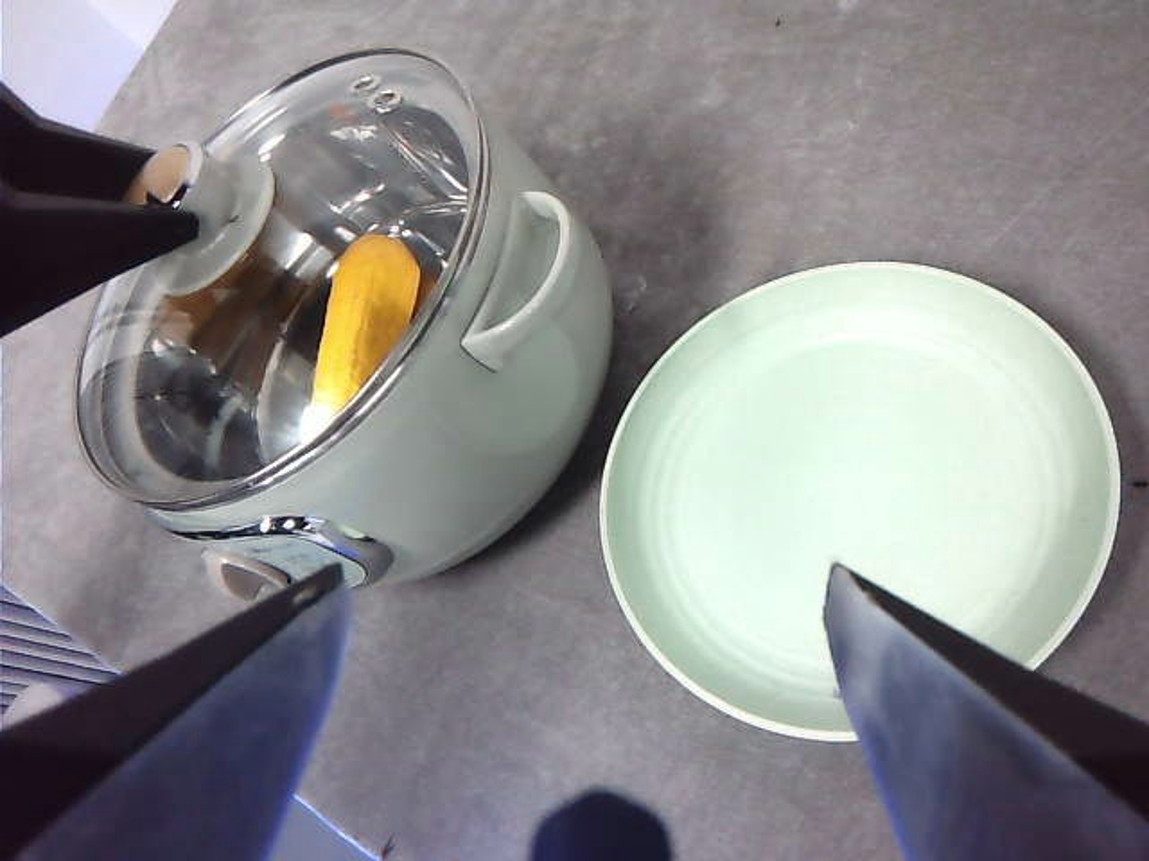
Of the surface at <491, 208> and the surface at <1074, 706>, the surface at <1074, 706> is higher.
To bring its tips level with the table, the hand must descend 8.7 inches.
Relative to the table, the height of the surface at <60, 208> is 9.0 inches.
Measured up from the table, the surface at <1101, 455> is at 0.9 inches.
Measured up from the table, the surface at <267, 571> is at 3.5 inches.
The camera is 13.2 inches above the table.
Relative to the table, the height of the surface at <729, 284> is 0.0 inches.
